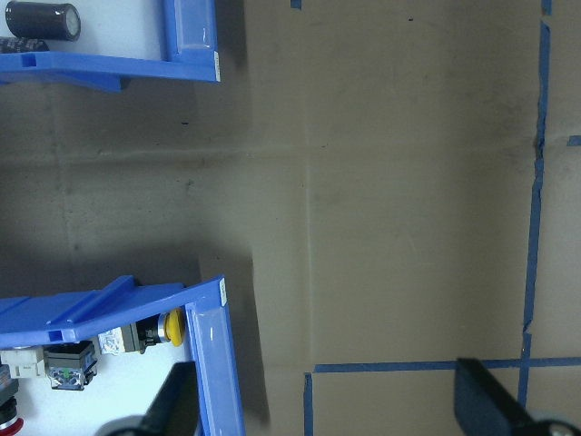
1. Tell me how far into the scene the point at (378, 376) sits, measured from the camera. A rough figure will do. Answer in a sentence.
From where the picture was taken, the point at (378, 376) is about 466 mm away.
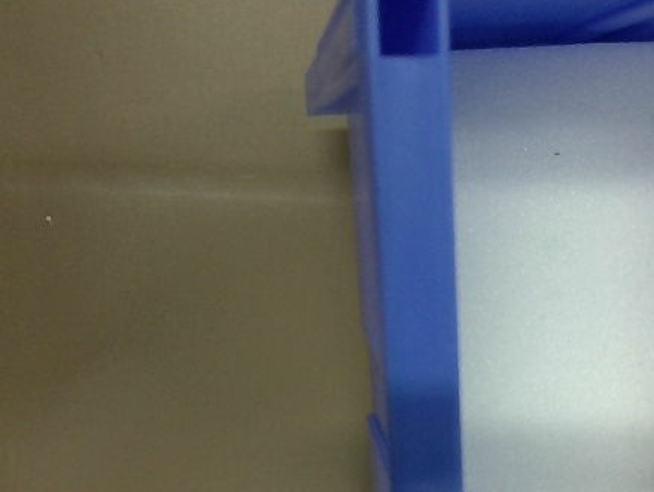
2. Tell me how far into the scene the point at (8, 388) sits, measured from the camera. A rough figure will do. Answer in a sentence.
From where the picture was taken, the point at (8, 388) is about 280 mm away.
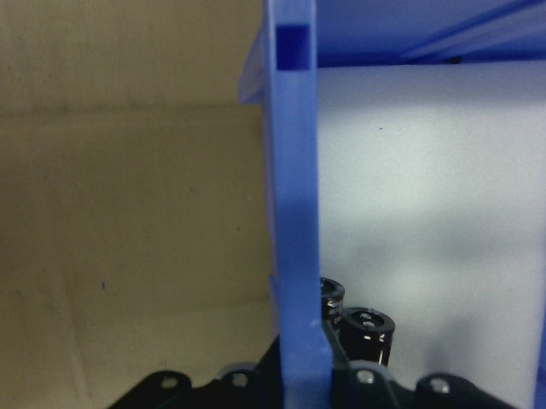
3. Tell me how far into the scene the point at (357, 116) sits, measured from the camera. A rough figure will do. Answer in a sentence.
From where the picture was taken, the point at (357, 116) is about 255 mm away.
